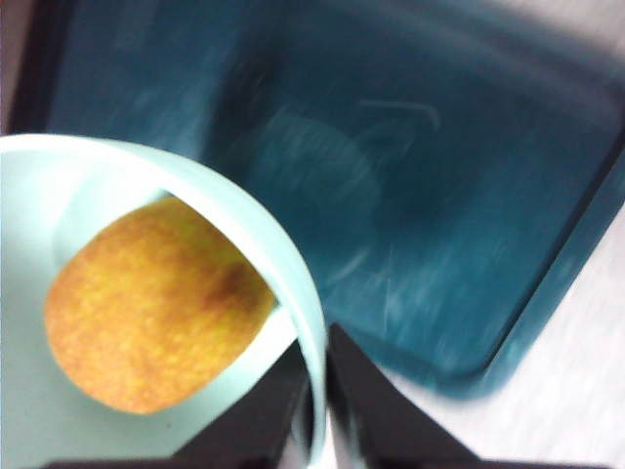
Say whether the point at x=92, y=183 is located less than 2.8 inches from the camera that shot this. No.
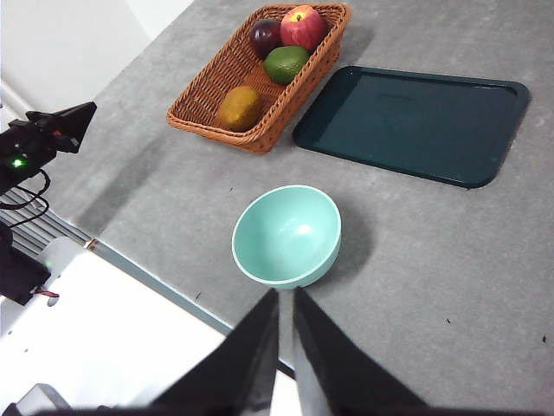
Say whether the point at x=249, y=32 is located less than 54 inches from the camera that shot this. Yes.
